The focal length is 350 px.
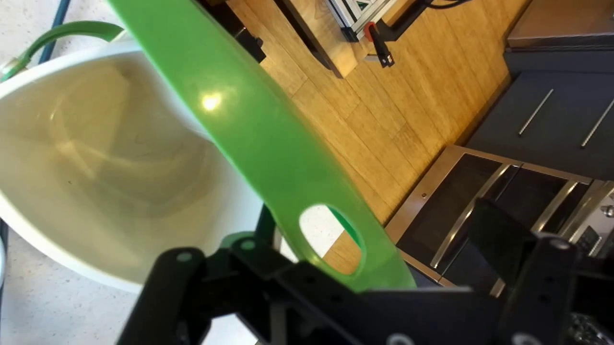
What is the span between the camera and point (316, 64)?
161.5 centimetres

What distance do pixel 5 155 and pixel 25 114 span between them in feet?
0.280

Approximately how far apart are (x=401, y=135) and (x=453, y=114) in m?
0.421

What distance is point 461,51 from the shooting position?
2042 mm

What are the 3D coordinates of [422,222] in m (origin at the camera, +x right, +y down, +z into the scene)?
(0.629, 0.268, 1.954)

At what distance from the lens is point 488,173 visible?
1885 millimetres

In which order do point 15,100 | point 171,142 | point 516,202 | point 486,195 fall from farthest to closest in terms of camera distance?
point 486,195 → point 516,202 → point 171,142 → point 15,100

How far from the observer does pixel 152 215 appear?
51.1cm

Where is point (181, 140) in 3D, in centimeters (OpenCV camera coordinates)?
(-19.2, -5.1, 52.9)

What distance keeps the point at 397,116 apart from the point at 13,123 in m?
1.798

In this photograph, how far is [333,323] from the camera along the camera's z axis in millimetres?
76

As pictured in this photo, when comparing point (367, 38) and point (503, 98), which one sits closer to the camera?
point (367, 38)

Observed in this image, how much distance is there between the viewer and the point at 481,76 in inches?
86.00

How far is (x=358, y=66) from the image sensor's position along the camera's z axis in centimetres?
172.8

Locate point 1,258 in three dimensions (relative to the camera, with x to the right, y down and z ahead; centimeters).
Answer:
(-34.4, 9.5, 39.4)

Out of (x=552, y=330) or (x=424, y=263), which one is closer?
(x=552, y=330)

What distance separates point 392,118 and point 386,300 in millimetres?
1916

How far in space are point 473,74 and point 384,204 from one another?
96.8cm

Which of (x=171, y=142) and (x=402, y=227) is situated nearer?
(x=171, y=142)

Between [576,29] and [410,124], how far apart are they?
3.266 feet

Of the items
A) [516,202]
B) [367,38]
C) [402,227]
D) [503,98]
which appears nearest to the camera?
[367,38]

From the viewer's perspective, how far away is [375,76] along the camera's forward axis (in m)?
1.796

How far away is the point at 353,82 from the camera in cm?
174.2
